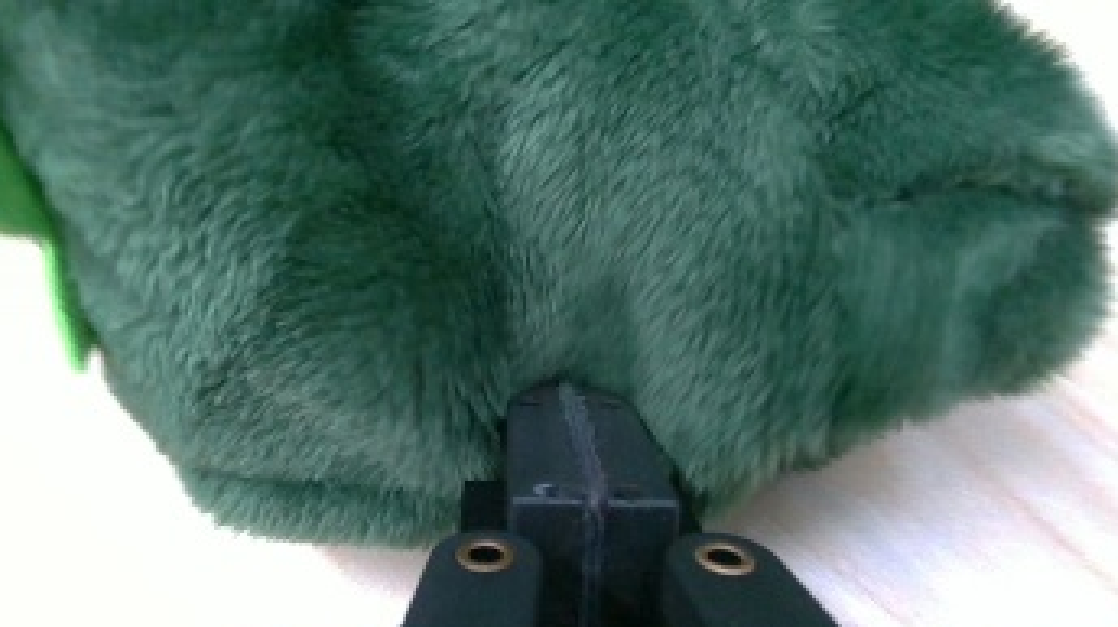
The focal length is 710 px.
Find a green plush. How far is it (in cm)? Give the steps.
Location: (736, 209)
Opposite edges: (69, 271), (1106, 271)
Size in pixels = 1106 - 69 = 1037 px
True size ≈ 11.5 cm
Distance = focal length × true size / size in pixels = 710 × 11.5 / 1037 = 7.9 cm
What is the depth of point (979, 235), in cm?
7.3
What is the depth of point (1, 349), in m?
0.15
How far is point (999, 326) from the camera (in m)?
0.08
